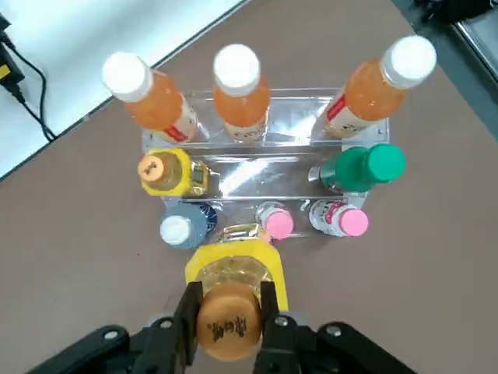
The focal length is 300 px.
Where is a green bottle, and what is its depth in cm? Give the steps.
Position in the image: (359, 167)
Edge pixels: (360, 147), (364, 191)
Size in the image = √((364 - 360)² + (191 - 147)²) = 44 px
Real size ≈ 6.0 cm
Depth = focal length · real size / size in the image = 300 · 6.0 / 44 = 40.9 cm
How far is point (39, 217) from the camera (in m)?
0.638
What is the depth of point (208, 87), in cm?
64.4
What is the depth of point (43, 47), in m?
0.655
